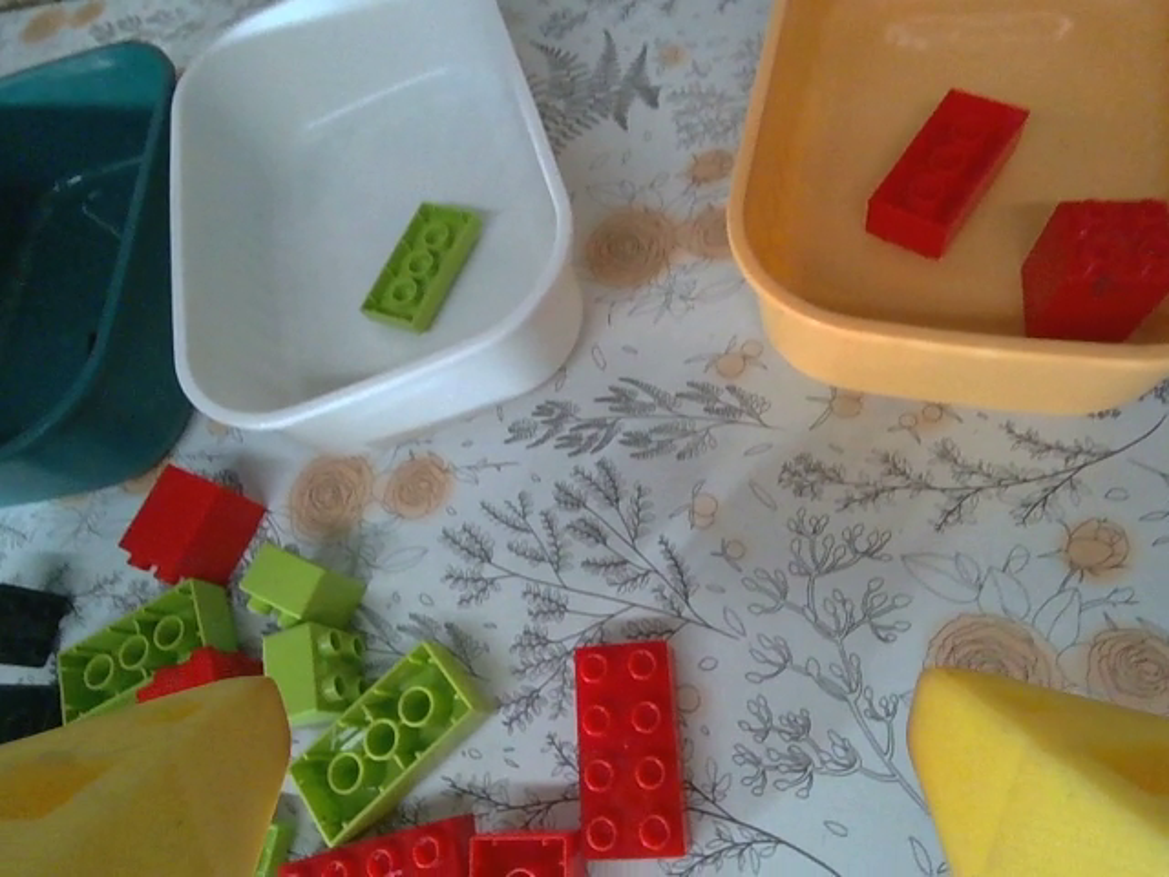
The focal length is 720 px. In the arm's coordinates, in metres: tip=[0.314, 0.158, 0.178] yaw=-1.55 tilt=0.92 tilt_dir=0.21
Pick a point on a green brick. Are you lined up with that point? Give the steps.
Green brick: pixel (424, 707)
Spot straight below the gripper: (717, 757)
Offset right in the image ≈ -0.100 m
Offset up in the image ≈ 0.018 m
Image right, in the arm's axes = (cos(yaw), sin(yaw)) = (cos(-1.55), sin(-1.55)) = (0.021, -1.000)
Image up, in the arm's axes = (-sin(yaw), cos(yaw)) = (1.000, 0.021)
Move = offset right · image right + offset up · image up = -0.100 · (0.021, -1.000) + 0.018 · (1.000, 0.021) = (0.016, 0.100) m
New position = tip + move = (0.314, 0.158) + (0.016, 0.100) = (0.330, 0.258) m
Distance to move = √(0.016² + 0.100²) = 0.101 m
Lined up (within 0.02 m)? 0.101 ≥ 0.02, so no
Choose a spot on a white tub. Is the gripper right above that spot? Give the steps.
White tub: pixel (335, 114)
Spot straight below the gripper: (717, 757)
Offset right in the image ≈ -0.178 m
Offset up in the image ≈ 0.335 m
Image right, in the arm's axes = (cos(yaw), sin(yaw)) = (cos(-1.55), sin(-1.55)) = (0.021, -1.000)
Image up, in the arm's axes = (-sin(yaw), cos(yaw)) = (1.000, 0.021)
Move = offset right · image right + offset up · image up = -0.178 · (0.021, -1.000) + 0.335 · (1.000, 0.021) = (0.331, 0.185) m
New position = tip + move = (0.314, 0.158) + (0.331, 0.185) = (0.645, 0.343) m
Distance to move = √(0.331² + 0.185²) = 0.379 m
Lined up (within 0.02 m)? 0.379 ≥ 0.02, so no
